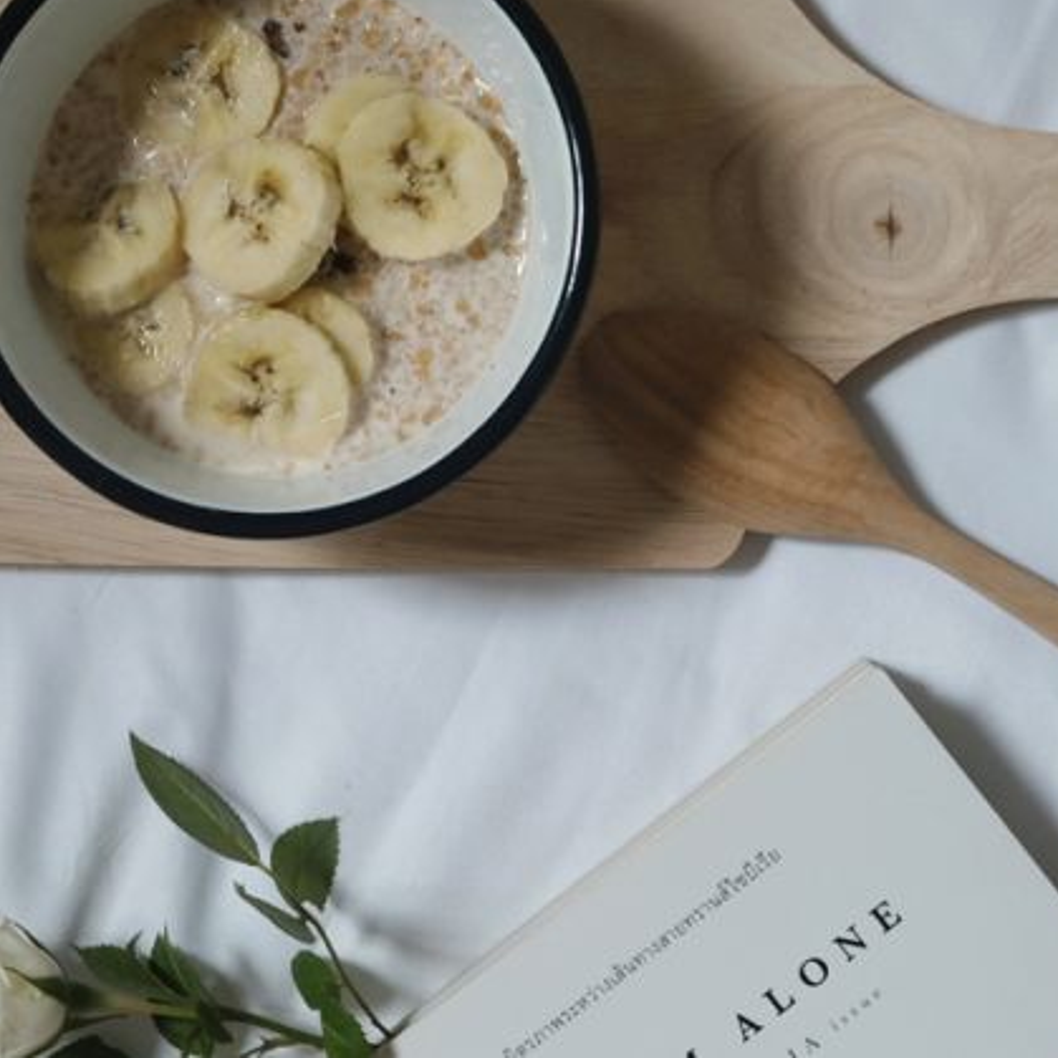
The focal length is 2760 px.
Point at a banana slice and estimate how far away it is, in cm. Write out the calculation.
Pixel: (420, 178)
Edges: (349, 122), (488, 225)
Size in pixels = sqrt((488 - 349)**2 + (225 - 122)**2) = 173 px
Actual size ~ 3.6 cm
Distance from the camera = focal length * actual size / size in pixels = 2760 * 3.6 / 173 = 57.4 cm
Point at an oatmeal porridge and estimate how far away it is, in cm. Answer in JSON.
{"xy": [281, 225], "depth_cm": 57.7}
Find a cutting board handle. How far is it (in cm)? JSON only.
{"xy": [963, 215], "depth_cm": 59.2}
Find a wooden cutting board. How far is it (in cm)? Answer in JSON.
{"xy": [680, 223], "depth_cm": 59.1}
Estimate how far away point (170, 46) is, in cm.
59.4
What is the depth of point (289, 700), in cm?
61.5
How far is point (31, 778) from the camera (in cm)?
61.6
